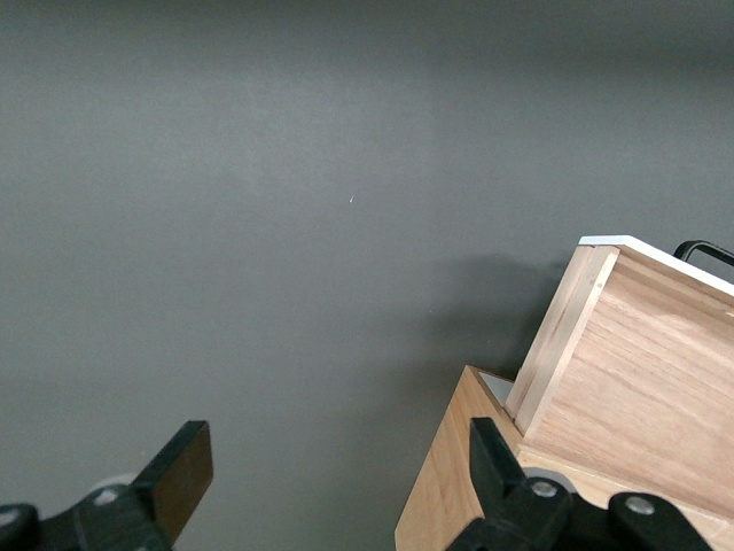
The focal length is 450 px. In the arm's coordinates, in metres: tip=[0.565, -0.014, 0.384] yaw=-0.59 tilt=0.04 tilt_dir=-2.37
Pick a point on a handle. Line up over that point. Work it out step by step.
Handle: at (684, 251)
Going straight down, the gripper lands at: (365, 291)
Error right in the image ≈ 0.301 m
Error up in the image ≈ 0.051 m
Image right, in the arm's axes = (cos(yaw), sin(yaw)) = (cos(-0.59), sin(-0.59)) = (0.831, -0.556)
Image up, in the arm's axes = (-sin(yaw), cos(yaw)) = (0.556, 0.831)
Move = error right × image right + error up × image up = 0.301 × (0.831, -0.556) + 0.051 × (0.556, 0.831) = (0.278, -0.125) m
New position = tip + move = (0.565, -0.014) + (0.278, -0.125) = (0.843, -0.139) m
Distance to move = √(0.278² + (-0.125)²) = 0.305 m
Already lined up (within 0.02 m)? 0.305 ≥ 0.02, so no
